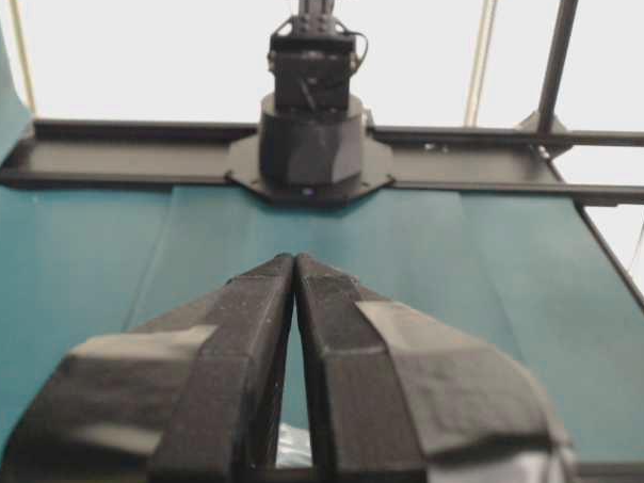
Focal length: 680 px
Q1. Give me the depth of the spot at x=145, y=4. Give it in inches. Number only.
A1. 46.9

Q2. Give me the depth of the spot at x=99, y=168. Give it in inches. Number only.
A2. 31.5

Q3. Give me the depth of the spot at x=112, y=18. Give it in inches. Number only.
A3. 47.8

